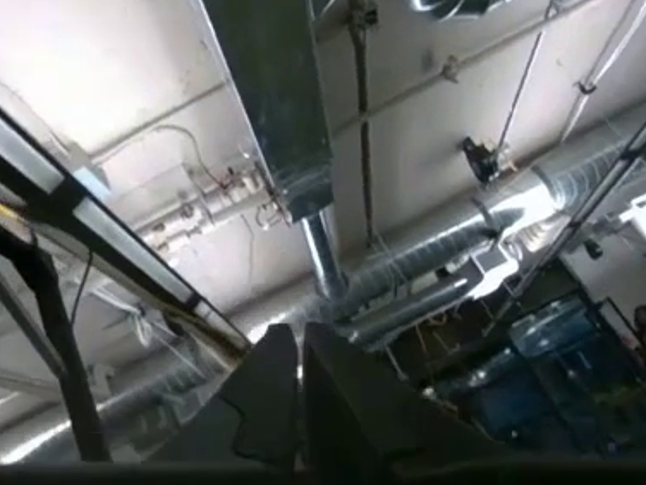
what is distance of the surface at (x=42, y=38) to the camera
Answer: about 194 cm
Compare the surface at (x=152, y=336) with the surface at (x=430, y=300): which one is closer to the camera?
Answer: the surface at (x=152, y=336)
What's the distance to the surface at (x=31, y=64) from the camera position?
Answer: about 200 cm
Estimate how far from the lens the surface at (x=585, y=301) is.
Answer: about 633 cm
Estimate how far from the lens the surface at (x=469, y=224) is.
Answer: about 514 cm
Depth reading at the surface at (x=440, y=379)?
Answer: about 651 cm
